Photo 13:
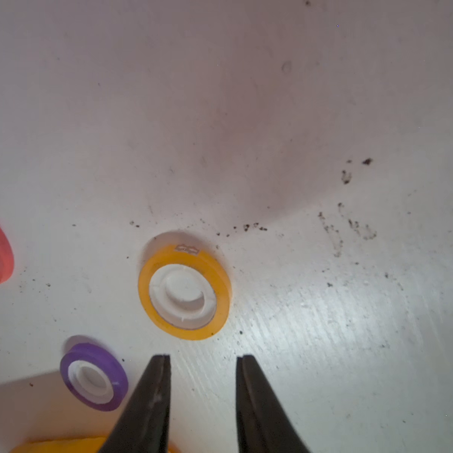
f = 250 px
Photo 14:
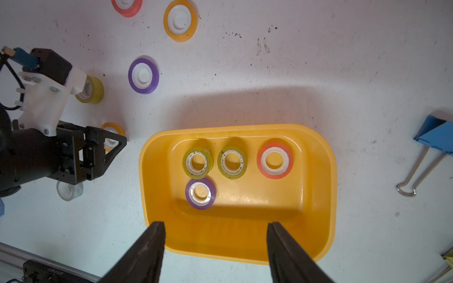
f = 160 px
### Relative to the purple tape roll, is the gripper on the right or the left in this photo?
right

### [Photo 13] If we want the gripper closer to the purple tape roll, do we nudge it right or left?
left

